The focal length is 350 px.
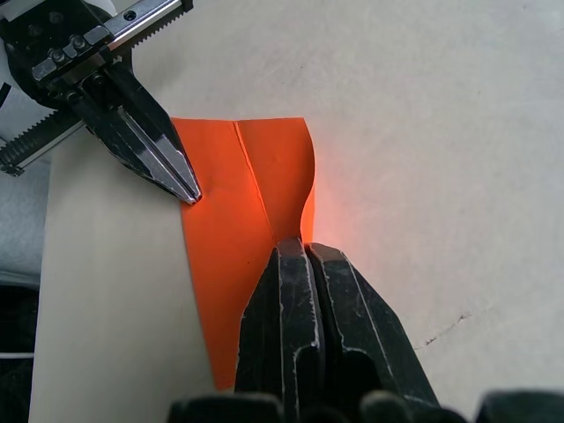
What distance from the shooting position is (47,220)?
191 millimetres

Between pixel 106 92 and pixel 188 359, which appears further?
pixel 106 92

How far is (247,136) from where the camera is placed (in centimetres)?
15.9

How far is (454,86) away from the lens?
130 mm

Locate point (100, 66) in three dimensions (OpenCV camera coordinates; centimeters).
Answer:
(-7.7, -6.0, 14.4)

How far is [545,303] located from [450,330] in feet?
0.08

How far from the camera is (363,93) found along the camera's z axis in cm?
14.5

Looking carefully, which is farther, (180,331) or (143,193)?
(143,193)

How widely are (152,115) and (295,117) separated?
0.06 metres

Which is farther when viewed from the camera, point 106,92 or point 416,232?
point 106,92

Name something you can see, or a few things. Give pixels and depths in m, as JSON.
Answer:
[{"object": "table", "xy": [397, 194], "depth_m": 0.120}]

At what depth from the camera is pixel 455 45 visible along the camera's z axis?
13.8cm

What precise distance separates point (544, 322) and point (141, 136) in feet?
0.51

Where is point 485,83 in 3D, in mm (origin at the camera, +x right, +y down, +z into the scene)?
(75, -47, 126)

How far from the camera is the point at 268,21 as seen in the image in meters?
0.19

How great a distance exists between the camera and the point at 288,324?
0.06 meters

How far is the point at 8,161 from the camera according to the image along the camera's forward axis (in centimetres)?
15.1

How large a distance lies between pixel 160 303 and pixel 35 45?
11.1 cm
